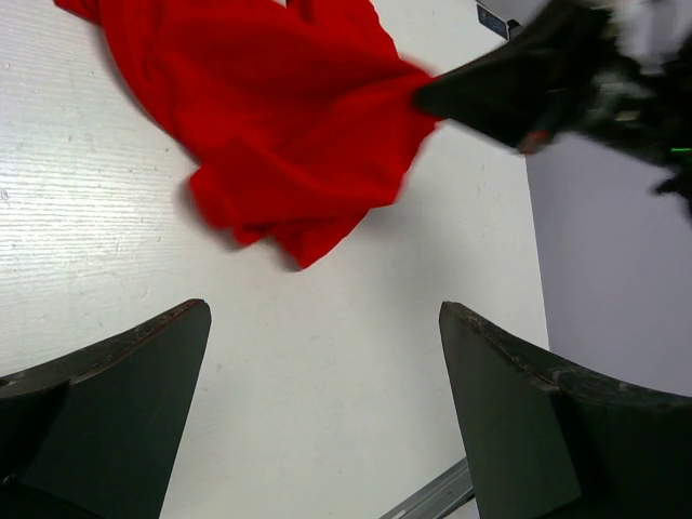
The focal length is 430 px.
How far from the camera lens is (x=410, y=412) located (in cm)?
50.3

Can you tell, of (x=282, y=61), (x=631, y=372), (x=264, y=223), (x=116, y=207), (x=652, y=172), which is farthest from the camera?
(x=631, y=372)

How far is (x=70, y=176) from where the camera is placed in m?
0.289

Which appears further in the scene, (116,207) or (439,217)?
(439,217)

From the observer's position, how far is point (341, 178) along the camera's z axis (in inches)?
13.80

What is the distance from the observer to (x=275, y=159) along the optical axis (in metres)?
0.326

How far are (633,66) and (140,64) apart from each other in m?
0.344

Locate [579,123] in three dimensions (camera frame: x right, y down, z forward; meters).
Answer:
(0.173, -0.100, 0.301)

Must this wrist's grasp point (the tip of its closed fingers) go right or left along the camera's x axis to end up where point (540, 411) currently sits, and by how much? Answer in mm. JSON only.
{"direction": "right", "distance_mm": 42}

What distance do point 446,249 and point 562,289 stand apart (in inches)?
15.39

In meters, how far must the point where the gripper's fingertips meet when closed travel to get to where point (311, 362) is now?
0.276

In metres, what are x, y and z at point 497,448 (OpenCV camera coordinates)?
(0.036, 0.042, 0.096)

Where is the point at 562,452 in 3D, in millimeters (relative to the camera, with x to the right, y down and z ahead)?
(36, 31, 68)

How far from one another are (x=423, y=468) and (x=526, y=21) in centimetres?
82.1

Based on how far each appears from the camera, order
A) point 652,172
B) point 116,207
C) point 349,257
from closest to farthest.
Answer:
point 116,207, point 349,257, point 652,172

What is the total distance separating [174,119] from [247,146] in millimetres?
62

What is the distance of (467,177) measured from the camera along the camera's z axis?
0.638 meters

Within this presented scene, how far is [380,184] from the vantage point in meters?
0.352

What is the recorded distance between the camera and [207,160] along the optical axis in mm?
339

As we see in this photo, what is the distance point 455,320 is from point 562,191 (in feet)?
2.651

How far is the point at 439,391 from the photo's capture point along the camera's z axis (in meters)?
0.545

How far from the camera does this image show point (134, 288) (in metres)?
0.311

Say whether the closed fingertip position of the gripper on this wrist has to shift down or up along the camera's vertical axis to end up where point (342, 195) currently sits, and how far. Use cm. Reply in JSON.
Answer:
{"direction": "up", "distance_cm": 7.2}

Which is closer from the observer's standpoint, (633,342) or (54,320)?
(54,320)

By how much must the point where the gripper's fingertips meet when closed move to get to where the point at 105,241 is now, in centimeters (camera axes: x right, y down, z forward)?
(-16.1, -3.2, 15.1)

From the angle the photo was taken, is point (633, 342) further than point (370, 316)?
Yes

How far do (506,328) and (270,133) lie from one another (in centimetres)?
50.2
